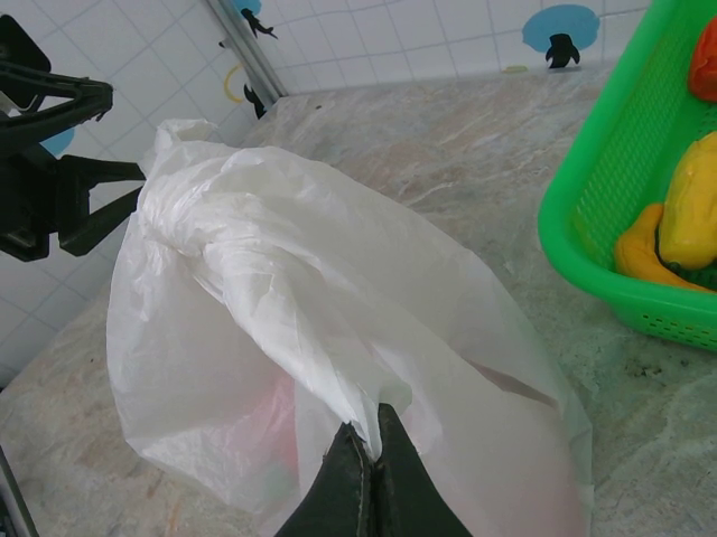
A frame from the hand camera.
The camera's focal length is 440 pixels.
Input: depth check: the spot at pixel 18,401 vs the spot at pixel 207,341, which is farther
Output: the spot at pixel 18,401
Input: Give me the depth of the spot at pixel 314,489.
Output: 6.1 cm
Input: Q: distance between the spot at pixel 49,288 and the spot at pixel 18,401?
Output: 18.2 cm
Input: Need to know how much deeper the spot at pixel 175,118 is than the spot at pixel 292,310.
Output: 66.7 cm
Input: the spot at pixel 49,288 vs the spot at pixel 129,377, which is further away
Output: the spot at pixel 49,288
